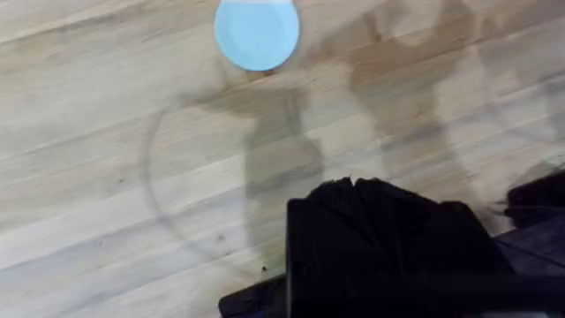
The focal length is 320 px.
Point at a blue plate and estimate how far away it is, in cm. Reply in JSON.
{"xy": [257, 33], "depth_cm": 44.2}
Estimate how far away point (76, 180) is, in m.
0.440
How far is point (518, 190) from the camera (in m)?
0.528
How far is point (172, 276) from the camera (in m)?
0.472
